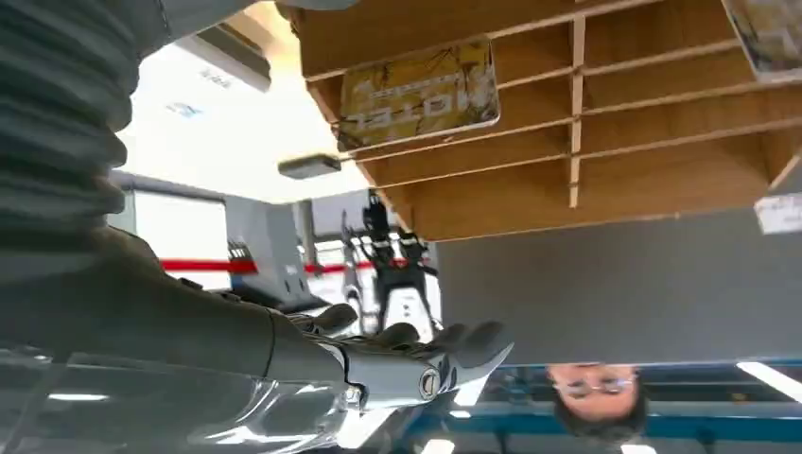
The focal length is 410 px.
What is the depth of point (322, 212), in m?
4.282
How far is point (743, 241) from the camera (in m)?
0.321
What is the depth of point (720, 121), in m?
0.177
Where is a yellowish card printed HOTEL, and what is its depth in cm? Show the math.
Position in the image: (419, 92)
Edges: (340, 109), (494, 78)
Span in pixels = √((494 - 340)² + (109 - 78)²) = 157 px
Real span ≈ 5.3 cm
Distance from the camera = focal length × real span / span in pixels = 410 × 5.3 / 157 = 13.8 cm
